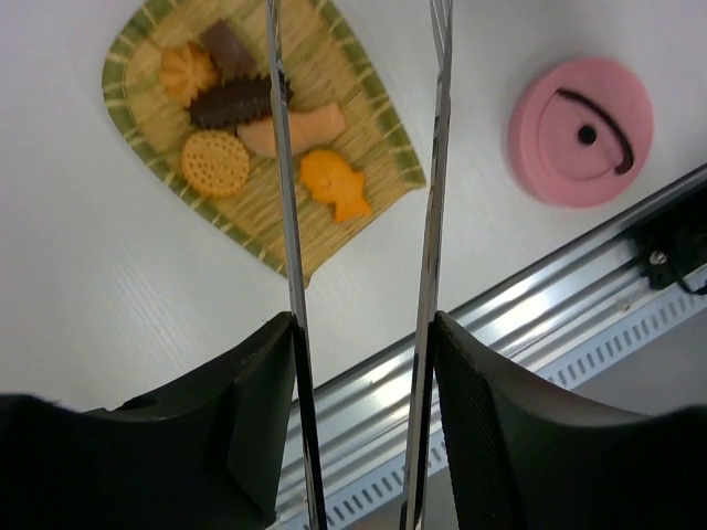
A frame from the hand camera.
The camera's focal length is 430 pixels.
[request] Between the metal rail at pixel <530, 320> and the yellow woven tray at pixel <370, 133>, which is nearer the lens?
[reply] the yellow woven tray
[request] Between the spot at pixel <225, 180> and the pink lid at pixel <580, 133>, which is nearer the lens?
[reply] the spot at pixel <225, 180>
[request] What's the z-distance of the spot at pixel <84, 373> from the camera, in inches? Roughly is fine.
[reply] 14 in
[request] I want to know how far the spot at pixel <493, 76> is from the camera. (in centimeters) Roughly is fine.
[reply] 35 cm
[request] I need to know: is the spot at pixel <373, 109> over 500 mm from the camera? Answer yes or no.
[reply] no
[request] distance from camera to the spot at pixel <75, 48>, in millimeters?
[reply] 303 mm
